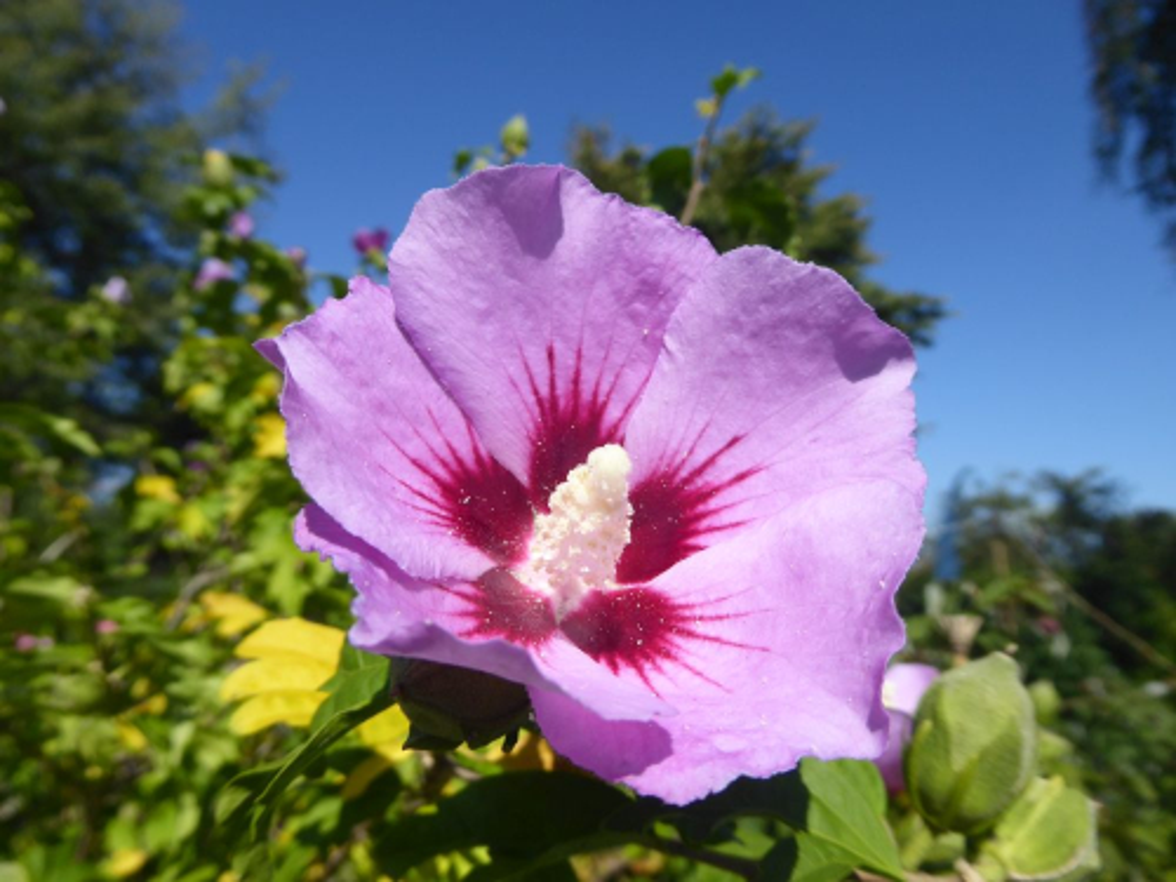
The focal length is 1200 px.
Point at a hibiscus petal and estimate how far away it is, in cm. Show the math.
Pixel: (763, 652)
Opposite edges: (617, 779), (918, 516)
Span in pixels = √((918 - 617)² + (779 - 516)²) = 400 px
Actual span ≈ 4.4 cm
Distance = focal length × actual span / span in pixels = 1200 × 4.4 / 400 = 13.2 cm
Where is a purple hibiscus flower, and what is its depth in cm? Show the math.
Pixel: (617, 478)
Opposite edges: (353, 290), (880, 666)
Span in pixels = √((880 - 353)² + (666 - 290)²) = 647 px
Actual span ≈ 7.8 cm
Distance = focal length × actual span / span in pixels = 1200 × 7.8 / 647 = 14.5 cm
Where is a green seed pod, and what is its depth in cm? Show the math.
Pixel: (972, 746)
Opposite edges: (949, 829), (998, 655)
Span in pixels = √((998 - 949)² + (829 - 655)²) = 181 px
Actual span ≈ 2.4 cm
Distance = focal length × actual span / span in pixels = 1200 × 2.4 / 181 = 15.9 cm
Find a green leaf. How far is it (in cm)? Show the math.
Pixel: (325, 732)
Opposite edges: (226, 824), (389, 659)
Span in pixels = √((389 - 226)² + (824 - 659)²) = 232 px
Actual span ≈ 2.8 cm
Distance = focal length × actual span / span in pixels = 1200 × 2.8 / 232 = 14.5 cm
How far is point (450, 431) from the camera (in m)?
0.153
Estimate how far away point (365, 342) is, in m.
0.139
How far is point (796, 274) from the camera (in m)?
0.143
